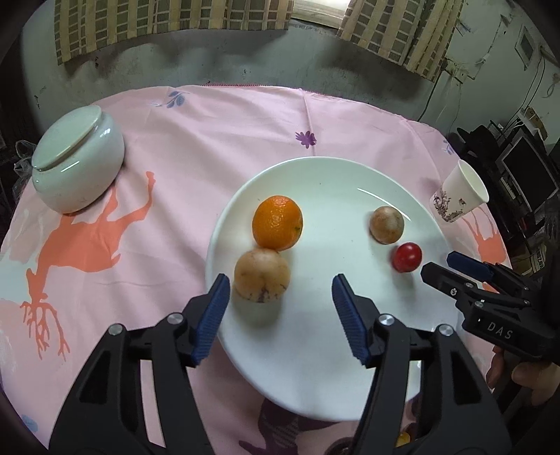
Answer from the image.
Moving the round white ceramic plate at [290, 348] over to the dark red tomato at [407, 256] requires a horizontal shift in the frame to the right.
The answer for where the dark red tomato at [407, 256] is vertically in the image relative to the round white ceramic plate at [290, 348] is up.
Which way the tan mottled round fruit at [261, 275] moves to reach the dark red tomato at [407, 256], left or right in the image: right.
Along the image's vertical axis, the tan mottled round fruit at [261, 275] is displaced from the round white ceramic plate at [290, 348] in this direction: up.
